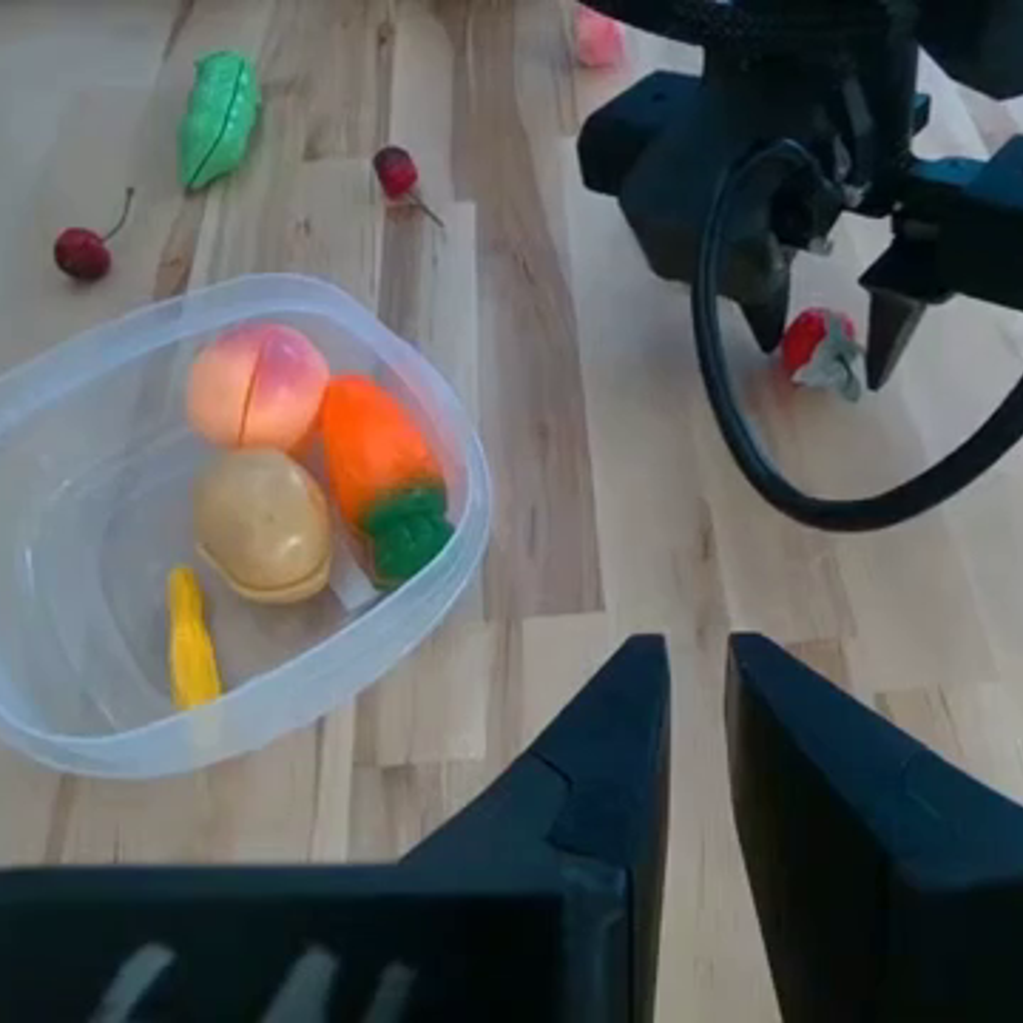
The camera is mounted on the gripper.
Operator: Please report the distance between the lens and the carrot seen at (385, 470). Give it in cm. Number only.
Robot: 31.7
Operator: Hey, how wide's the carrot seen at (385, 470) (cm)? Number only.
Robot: 3.6
